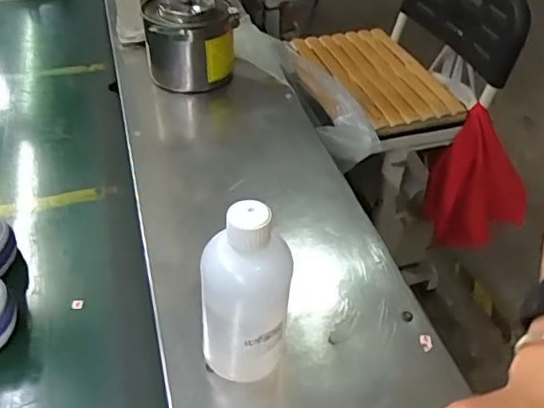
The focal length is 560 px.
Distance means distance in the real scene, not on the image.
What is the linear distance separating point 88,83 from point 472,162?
0.781 metres

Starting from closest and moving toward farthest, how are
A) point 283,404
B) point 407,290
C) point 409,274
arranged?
point 283,404, point 407,290, point 409,274

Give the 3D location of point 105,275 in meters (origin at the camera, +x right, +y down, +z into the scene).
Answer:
(-0.193, 0.083, 0.657)

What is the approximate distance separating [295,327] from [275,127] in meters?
0.381

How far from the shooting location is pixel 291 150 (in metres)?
0.804

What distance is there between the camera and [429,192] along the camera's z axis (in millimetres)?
1274

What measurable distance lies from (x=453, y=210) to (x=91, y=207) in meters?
0.785

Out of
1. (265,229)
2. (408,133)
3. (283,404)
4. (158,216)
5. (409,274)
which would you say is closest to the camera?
(265,229)

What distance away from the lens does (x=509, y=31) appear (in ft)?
3.553

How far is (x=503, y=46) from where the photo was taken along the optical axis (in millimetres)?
1086

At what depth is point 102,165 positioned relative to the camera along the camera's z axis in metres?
0.842

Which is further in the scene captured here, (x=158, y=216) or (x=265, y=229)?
(x=158, y=216)

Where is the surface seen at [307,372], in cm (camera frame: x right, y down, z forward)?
(3.3, 15.6, 52.5)

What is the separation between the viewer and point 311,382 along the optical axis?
1.699 feet

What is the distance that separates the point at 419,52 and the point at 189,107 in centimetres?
74.7

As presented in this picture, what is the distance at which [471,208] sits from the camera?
1.213 metres

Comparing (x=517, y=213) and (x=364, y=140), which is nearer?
(x=364, y=140)

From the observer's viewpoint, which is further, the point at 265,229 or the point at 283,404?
the point at 283,404

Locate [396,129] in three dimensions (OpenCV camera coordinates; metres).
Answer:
(0.243, -0.145, 1.093)

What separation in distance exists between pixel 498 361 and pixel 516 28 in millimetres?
762

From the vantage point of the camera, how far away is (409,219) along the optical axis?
4.370 feet

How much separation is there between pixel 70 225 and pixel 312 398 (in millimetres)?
379

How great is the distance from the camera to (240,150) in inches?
32.22
